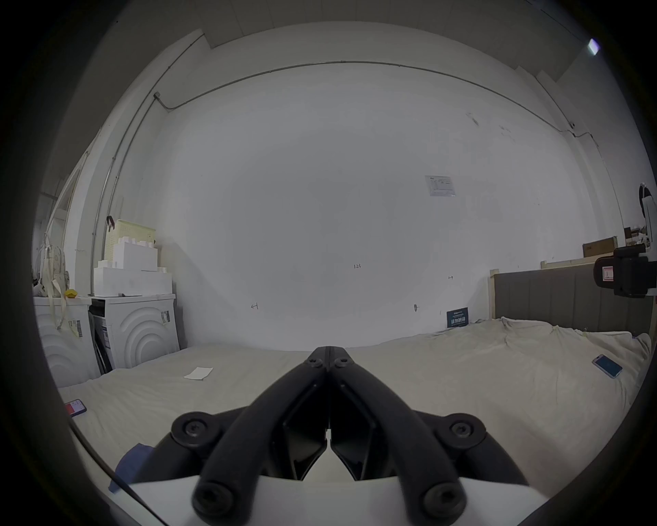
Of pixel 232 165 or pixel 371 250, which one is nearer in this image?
pixel 371 250

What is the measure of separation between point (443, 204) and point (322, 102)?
1264 mm

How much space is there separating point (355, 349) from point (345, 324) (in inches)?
6.73

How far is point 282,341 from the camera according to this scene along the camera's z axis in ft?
3.576

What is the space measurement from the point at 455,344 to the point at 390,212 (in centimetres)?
83.5

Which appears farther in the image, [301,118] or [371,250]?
[301,118]

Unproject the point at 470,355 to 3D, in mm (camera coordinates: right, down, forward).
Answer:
(577, 376, 595)

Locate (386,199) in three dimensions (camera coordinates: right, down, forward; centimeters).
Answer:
(36.0, -40.2, 115.1)

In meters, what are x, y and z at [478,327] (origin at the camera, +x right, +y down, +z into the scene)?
(0.868, 0.370, 0.871)

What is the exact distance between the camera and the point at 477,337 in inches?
29.23

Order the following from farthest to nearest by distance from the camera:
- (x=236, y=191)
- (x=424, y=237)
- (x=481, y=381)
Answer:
1. (x=236, y=191)
2. (x=424, y=237)
3. (x=481, y=381)

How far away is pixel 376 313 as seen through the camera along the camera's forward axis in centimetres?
108.4

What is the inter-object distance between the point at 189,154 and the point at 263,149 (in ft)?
2.611

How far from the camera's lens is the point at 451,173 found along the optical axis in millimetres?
1149

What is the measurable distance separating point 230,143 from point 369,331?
5.700 ft

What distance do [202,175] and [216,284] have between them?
894 millimetres

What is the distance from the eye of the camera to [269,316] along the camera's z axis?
1111 mm

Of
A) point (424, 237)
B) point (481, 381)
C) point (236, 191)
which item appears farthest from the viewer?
point (236, 191)

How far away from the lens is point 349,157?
118.9cm

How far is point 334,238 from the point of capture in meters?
1.141

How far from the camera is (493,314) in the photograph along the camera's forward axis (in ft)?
3.159

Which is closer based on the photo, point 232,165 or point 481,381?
point 481,381

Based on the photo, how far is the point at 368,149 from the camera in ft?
3.905
